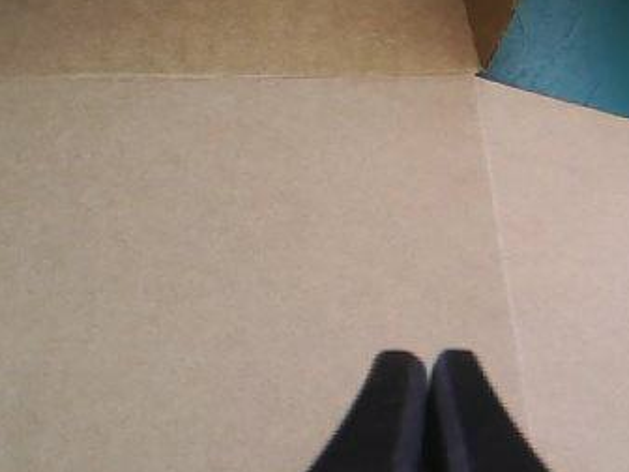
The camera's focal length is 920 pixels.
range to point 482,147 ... 36.0 cm
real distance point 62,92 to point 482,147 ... 16.5 cm
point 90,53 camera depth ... 38.1 cm
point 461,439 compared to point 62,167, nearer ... Point 461,439
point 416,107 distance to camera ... 36.9 cm
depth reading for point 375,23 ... 39.6 cm
